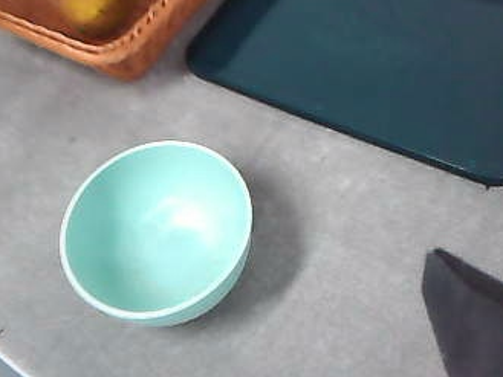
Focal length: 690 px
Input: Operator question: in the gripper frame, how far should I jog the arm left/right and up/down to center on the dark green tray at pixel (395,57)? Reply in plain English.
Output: The alignment correction needed for the dark green tray at pixel (395,57) in the tool frame is 6.6 inches right and 3.1 inches down.
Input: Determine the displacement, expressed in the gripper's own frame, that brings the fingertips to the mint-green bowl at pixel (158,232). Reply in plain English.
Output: In the end effector's own frame, reaching the mint-green bowl at pixel (158,232) takes a move of 0.3 inches left, 6.8 inches down and 11.6 inches forward.
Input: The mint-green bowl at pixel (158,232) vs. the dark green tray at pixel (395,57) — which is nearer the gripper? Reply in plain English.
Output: Between the mint-green bowl and the dark green tray, my fingertips are closest to the mint-green bowl.
